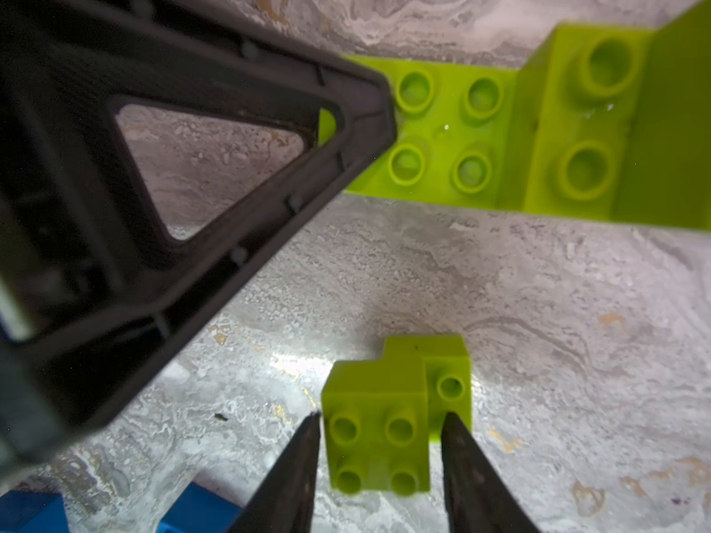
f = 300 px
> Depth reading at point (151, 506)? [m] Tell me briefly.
0.163 metres or so.
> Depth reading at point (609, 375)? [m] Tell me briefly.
0.113 metres or so.
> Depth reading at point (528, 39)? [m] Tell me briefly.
0.099 metres or so.
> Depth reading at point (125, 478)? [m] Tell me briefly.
0.162 metres or so.
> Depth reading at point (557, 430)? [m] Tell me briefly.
0.121 metres or so.
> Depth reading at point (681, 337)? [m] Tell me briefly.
0.106 metres or so.
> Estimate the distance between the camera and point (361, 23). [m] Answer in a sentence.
That's 0.108 metres.
